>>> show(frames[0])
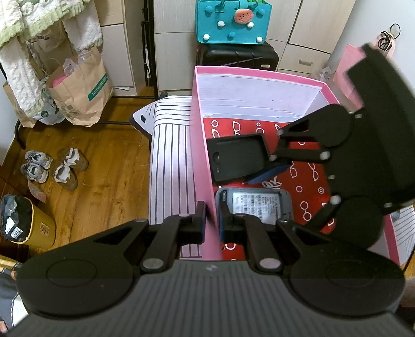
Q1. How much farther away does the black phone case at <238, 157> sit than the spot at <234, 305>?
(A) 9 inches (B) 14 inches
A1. A

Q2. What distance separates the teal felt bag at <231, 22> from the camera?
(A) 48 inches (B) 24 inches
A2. B

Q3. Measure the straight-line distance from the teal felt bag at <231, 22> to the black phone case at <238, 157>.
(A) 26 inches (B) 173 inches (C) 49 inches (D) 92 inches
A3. A

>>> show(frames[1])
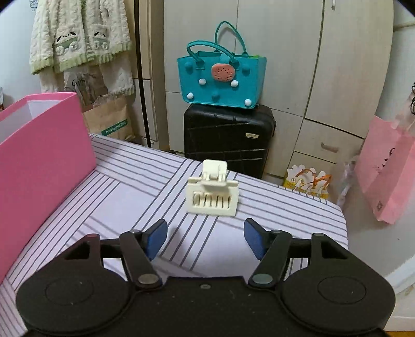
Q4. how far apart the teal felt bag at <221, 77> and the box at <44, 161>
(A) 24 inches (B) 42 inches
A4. A

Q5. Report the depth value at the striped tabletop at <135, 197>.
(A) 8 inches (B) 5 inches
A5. A

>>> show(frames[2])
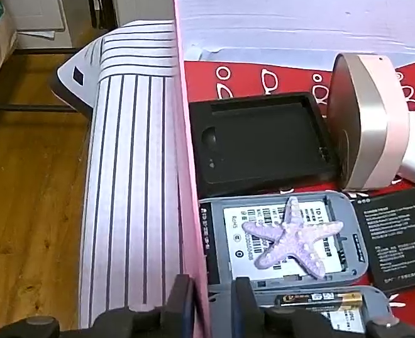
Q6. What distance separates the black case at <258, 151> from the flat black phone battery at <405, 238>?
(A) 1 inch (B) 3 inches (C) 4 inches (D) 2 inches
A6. C

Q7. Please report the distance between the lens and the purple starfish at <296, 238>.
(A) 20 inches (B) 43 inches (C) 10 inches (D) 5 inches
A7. C

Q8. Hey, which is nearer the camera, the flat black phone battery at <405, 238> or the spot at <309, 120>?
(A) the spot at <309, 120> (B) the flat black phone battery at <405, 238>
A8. B

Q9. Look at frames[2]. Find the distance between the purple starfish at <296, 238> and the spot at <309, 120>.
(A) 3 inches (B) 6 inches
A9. A

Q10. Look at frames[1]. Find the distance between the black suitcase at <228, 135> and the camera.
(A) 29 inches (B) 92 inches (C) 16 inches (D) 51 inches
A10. A

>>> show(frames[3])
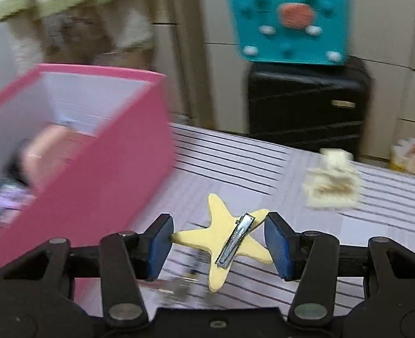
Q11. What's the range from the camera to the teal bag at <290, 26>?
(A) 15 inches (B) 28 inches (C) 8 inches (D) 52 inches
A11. B

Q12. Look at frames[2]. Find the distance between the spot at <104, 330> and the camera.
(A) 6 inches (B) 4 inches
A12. B

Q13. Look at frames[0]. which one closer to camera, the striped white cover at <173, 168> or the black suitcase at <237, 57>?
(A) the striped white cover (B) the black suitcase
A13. A

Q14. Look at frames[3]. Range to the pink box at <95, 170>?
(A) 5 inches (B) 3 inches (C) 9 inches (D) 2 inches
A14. C

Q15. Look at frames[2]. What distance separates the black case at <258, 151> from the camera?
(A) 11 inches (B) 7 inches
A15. A

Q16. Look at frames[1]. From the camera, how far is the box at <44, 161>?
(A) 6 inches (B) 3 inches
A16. A

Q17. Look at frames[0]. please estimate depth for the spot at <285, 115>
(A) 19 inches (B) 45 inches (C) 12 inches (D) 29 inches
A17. C

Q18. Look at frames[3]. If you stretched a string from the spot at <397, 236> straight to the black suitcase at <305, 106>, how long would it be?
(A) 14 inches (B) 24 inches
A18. B

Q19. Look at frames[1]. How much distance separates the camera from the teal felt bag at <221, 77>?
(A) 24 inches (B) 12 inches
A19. A

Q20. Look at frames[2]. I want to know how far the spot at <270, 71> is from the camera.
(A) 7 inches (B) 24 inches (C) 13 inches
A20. C

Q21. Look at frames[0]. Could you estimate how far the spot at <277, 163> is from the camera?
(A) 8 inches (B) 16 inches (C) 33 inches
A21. A

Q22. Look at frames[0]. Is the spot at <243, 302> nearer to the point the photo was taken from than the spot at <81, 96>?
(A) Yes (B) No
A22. A

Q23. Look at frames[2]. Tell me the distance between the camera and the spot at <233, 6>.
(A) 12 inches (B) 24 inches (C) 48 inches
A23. A

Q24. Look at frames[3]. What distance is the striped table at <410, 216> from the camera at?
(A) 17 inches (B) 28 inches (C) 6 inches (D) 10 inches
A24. D

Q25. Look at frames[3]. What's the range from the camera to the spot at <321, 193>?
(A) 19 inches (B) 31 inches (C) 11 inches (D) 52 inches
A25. C

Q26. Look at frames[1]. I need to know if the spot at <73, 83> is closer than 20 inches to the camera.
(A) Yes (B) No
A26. B

